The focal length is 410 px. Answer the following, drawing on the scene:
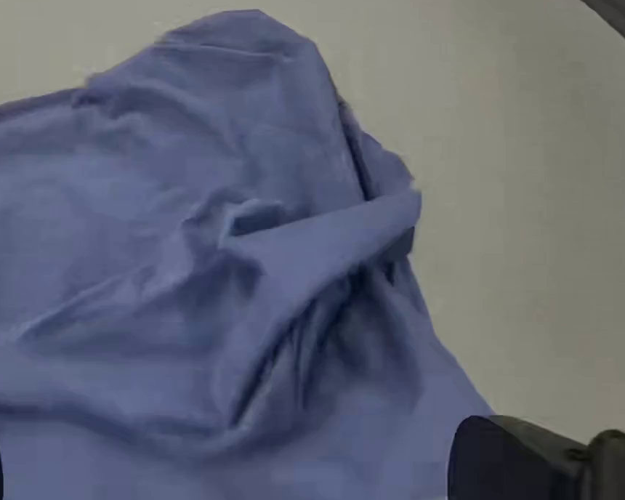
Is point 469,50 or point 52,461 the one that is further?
point 469,50

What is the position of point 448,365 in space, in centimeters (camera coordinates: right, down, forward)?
(6.7, 5.5, 19.2)

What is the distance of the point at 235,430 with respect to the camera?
0.165 m

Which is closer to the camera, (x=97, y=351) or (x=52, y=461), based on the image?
(x=52, y=461)

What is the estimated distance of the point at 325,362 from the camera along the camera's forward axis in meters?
0.193

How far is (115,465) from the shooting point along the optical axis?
156mm

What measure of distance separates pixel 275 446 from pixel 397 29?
0.375m

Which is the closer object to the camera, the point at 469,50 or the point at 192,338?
the point at 192,338

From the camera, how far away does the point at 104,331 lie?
0.187 m

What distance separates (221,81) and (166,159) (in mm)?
76

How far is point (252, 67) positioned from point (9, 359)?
253mm

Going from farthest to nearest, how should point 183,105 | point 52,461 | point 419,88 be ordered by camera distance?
point 419,88 > point 183,105 > point 52,461

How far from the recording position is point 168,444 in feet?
0.535

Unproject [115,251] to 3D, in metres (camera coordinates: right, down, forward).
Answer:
(-0.110, 0.001, 0.216)

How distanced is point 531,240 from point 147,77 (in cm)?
28.5

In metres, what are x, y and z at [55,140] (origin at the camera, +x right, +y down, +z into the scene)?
(-0.193, -0.084, 0.265)

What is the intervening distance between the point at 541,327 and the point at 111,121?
310 millimetres

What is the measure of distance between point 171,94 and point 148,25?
18.8 centimetres

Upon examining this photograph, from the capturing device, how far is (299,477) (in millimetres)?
163

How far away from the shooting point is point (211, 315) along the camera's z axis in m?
0.198

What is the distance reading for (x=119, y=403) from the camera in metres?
0.165

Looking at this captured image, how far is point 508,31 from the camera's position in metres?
0.389

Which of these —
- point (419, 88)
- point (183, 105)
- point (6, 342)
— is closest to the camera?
point (6, 342)
